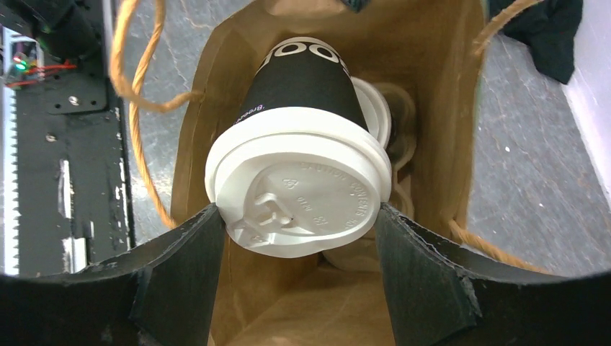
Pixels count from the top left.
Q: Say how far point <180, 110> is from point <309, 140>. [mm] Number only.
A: 348
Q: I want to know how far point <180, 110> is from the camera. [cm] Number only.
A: 41.9
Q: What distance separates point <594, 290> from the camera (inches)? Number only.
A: 1.6
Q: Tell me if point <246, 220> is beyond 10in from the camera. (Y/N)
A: N
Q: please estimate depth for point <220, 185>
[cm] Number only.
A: 13.1
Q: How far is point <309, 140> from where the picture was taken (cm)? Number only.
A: 12.4
